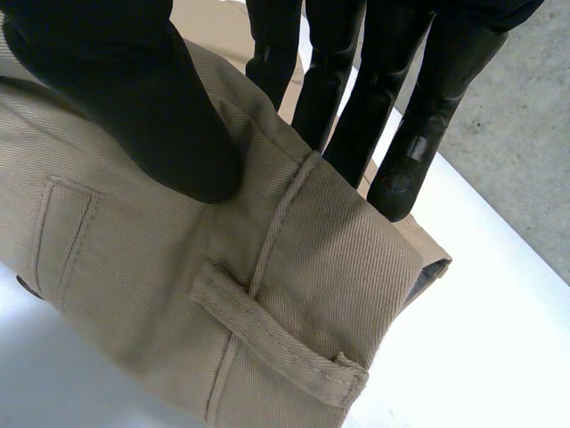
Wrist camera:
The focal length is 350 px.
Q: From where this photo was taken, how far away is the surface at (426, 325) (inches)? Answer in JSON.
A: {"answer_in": 15.4}
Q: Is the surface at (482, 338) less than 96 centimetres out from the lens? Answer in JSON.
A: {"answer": true}
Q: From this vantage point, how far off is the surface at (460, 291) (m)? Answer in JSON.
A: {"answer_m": 0.447}
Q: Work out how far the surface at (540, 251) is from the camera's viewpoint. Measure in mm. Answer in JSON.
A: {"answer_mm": 591}
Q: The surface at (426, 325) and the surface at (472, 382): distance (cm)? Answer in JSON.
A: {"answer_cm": 7.6}
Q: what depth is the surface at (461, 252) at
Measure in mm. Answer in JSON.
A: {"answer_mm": 487}
